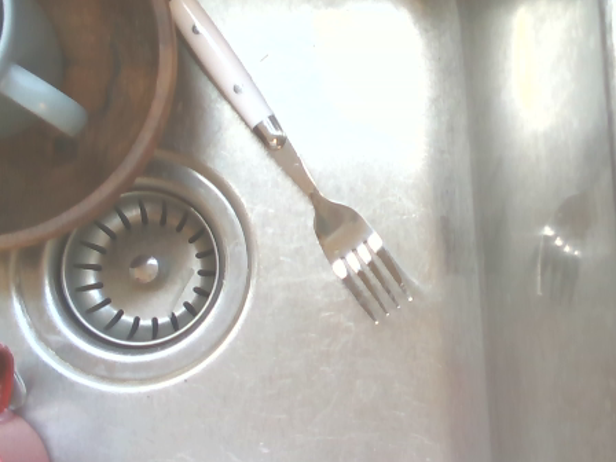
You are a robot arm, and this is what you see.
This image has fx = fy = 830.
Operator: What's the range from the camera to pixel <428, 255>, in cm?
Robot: 33.8 centimeters
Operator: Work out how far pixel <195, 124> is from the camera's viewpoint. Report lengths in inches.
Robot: 13.6 inches
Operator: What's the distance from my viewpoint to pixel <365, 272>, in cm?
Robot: 34.0 centimeters
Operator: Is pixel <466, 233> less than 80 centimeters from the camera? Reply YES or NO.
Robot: YES
